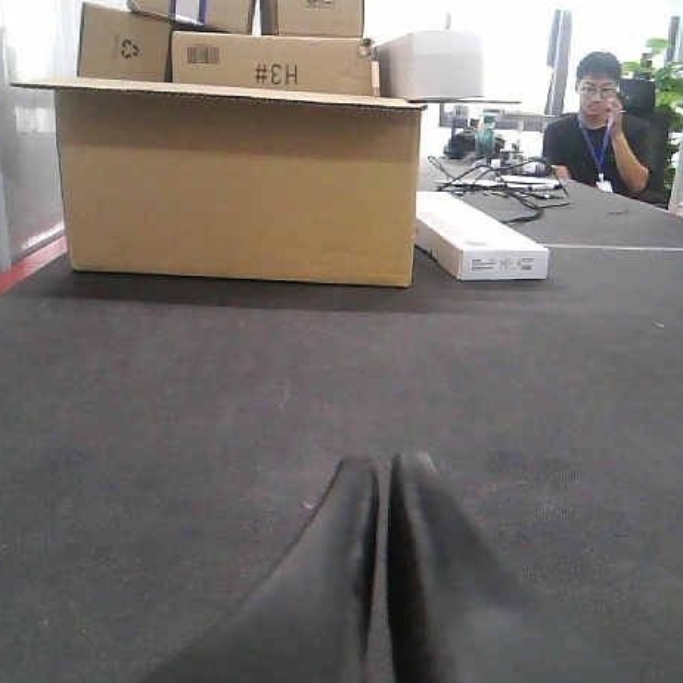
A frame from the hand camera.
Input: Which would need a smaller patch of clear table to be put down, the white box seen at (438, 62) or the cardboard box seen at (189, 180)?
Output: the white box
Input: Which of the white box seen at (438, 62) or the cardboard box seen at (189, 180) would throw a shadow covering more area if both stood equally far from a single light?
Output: the cardboard box
